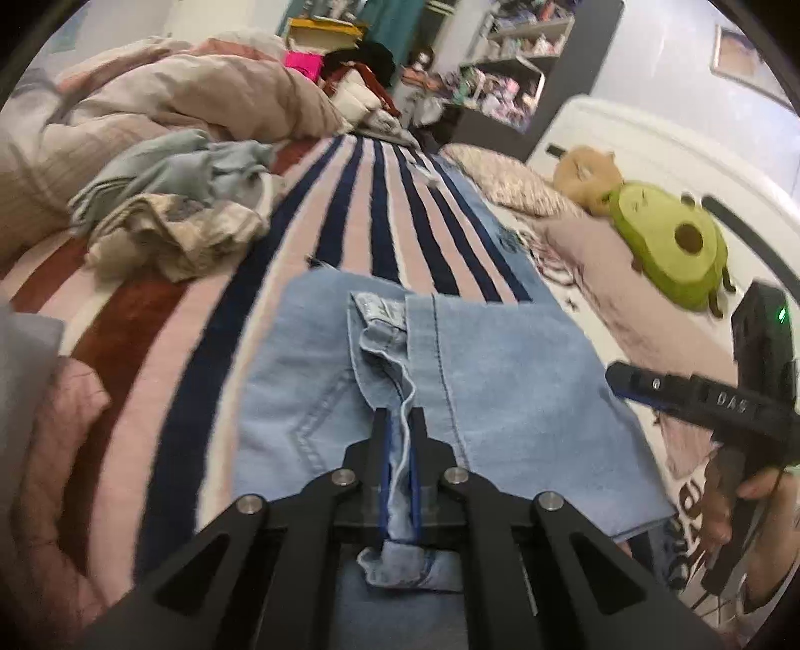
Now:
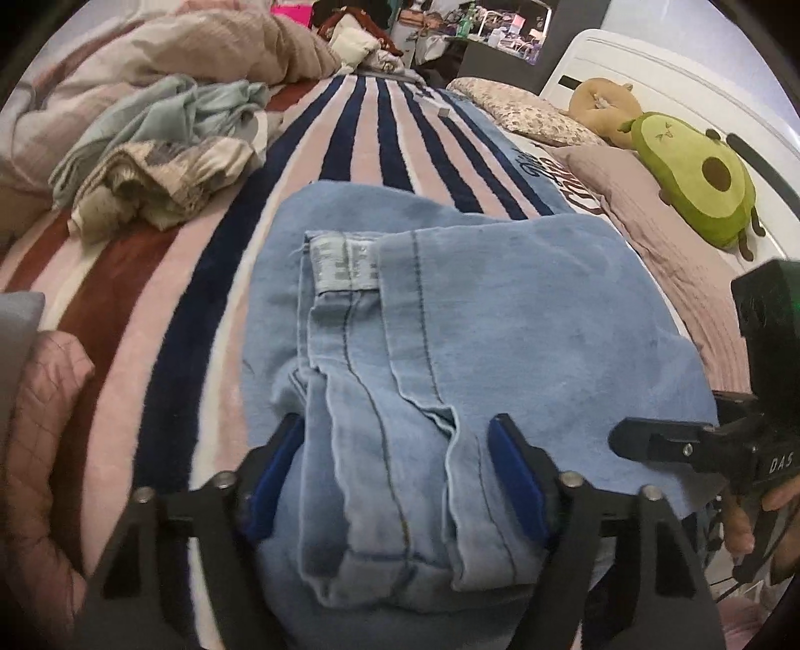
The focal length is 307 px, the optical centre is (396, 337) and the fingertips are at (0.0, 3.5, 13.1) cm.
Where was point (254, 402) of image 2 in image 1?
[258, 450]
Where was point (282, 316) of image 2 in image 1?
[290, 375]
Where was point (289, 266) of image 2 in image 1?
[295, 333]
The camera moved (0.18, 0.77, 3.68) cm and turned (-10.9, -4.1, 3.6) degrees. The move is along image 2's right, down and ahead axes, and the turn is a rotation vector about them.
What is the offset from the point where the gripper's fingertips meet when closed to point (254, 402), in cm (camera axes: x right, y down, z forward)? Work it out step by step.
Match in image 1: (258, 450)
Lens distortion: too large to triangulate
Estimated depth ≈ 11.4 cm
Right of the camera ≈ -5.8 cm
Down from the camera ≈ 2.7 cm
Offset = (right, down, depth) - fingertips = (-5.8, 2.7, 11.4) - (0.0, 3.5, 13.1) = (-5.8, -0.8, -1.7) cm
Would closing now pinch that exact spot? no
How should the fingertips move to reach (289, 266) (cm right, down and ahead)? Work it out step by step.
Match in image 1: (295, 333)
Lens distortion: small
Corrected for the turn = (295, 333) rotated by (10.9, 4.1, -3.6) degrees = (315, 280)
Disparity in x = 315 - 289 = 26 px
Pixels from centre = 315 - 396 = -81 px
Depth = (focal length * move right - pixels from centre * move ahead) / disparity = (307 * 0.18 - (-81) * 3.68) / 26 = (55.26 - (-298.08)) / 26 = 353.34 / 26 = 13.6 cm
Right of the camera ≈ -5.0 cm
Down from the camera ≈ -3.4 cm
Offset = (right, down, depth) - fingertips = (-5.0, -3.4, 13.6) - (0.0, 3.5, 13.1) = (-5.0, -6.9, 0.5) cm
Would closing now pinch that exact spot? no
